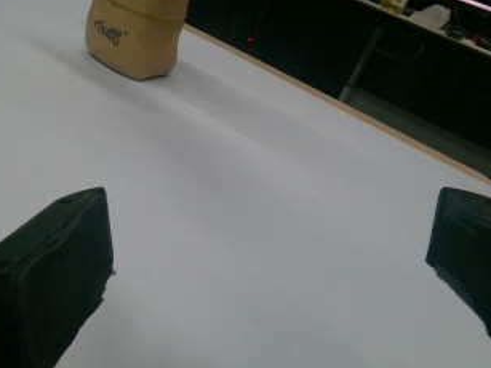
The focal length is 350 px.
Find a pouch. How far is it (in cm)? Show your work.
Position in the image: (133, 34)
Edges: (89, 14), (179, 36)
Span in the image = √((179 − 89)² + (36 − 14)²) = 93 px
Actual span ≈ 8.0 cm
Depth = focal length × actual span / span in the image = 350 × 8.0 / 93 = 30.1 cm
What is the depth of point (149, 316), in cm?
14.3
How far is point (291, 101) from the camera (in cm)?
40.2
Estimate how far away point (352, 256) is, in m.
0.215
